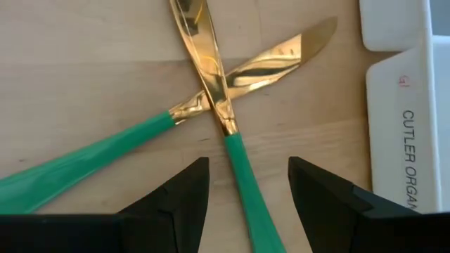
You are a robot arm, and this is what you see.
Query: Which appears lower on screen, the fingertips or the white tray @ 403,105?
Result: the fingertips
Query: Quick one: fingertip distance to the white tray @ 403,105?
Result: 11 cm
